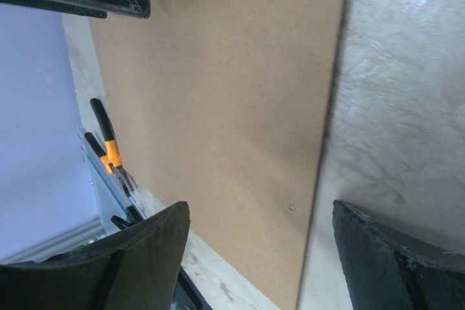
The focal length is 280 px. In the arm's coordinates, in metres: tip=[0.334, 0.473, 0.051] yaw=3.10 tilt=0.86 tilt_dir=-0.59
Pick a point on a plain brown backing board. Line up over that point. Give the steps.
Plain brown backing board: pixel (217, 68)
Where the gripper would land: (293, 189)
Error right in the picture ≈ -0.062 m
Error up in the picture ≈ 0.065 m
Picture right, in the arm's axes = (cos(yaw), sin(yaw)) = (cos(3.10), sin(3.10)) = (-0.999, 0.042)
Picture up, in the arm's axes = (-sin(yaw), cos(yaw)) = (-0.042, -0.999)
Move = error right * picture right + error up * picture up = -0.062 * (-0.999, 0.042) + 0.065 * (-0.042, -0.999) = (0.059, -0.068) m
New position = tip + move = (0.334, 0.473) + (0.059, -0.068) = (0.393, 0.405) m
Length of the move = sqrt(0.059^2 + (-0.068)^2) = 0.090 m
Lined up to begin with (within 0.02 m)? 0.090 >= 0.02, so no
